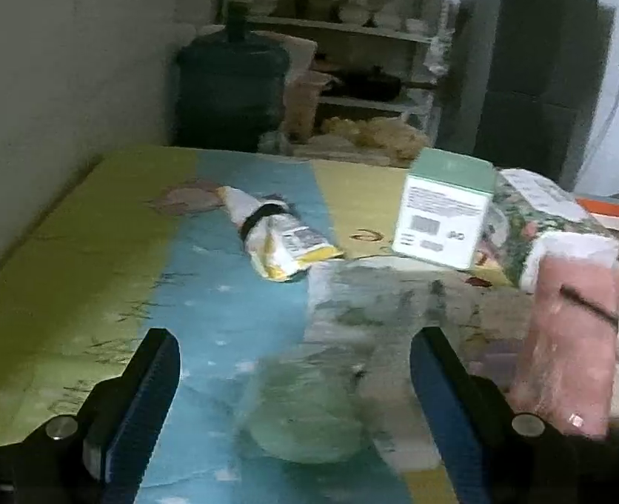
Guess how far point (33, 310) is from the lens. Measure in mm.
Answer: 239
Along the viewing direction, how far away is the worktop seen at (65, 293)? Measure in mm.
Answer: 258
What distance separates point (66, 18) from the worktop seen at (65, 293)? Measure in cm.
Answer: 26.7
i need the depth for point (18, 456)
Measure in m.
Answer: 0.063
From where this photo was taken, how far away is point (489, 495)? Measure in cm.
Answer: 6.5
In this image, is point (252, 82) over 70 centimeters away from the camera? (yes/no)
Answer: Yes.
